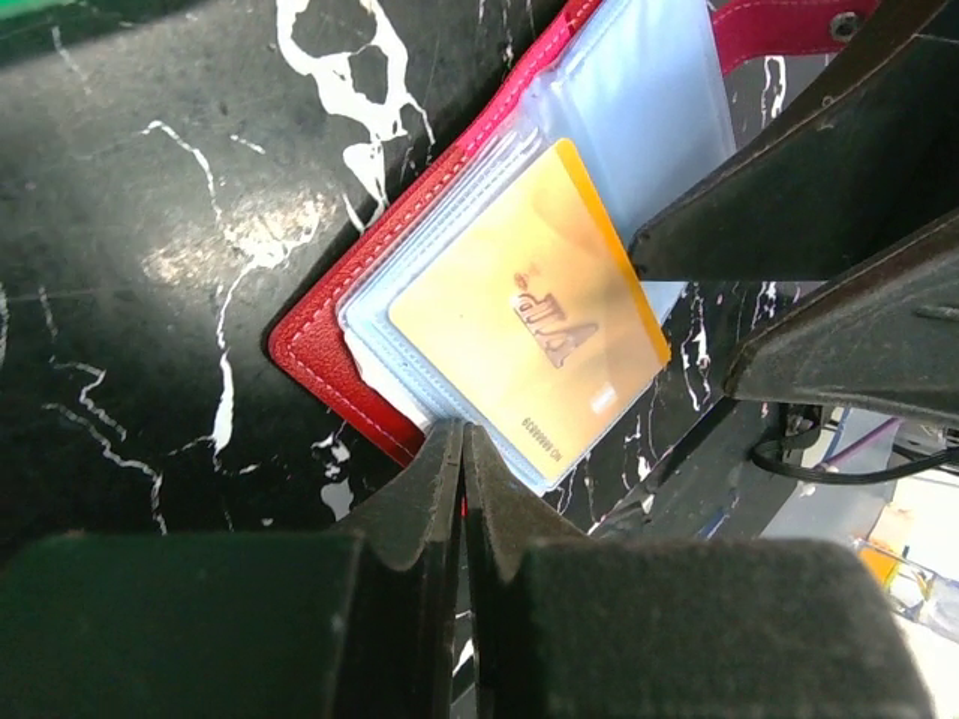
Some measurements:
Operator: Determine whether the red card holder @ (751, 29) is positioned to the right of the gripper in the frame.
Robot: yes
Operator: Should the TCP slide left or right to align with the tan-orange credit card @ (531, 313)?
Robot: Right for the tan-orange credit card @ (531, 313).
Operator: Forward distance along the approach axis, fingertips to the tan-orange credit card @ (531, 313)? In mm, please.
Robot: Something like 17 millimeters.
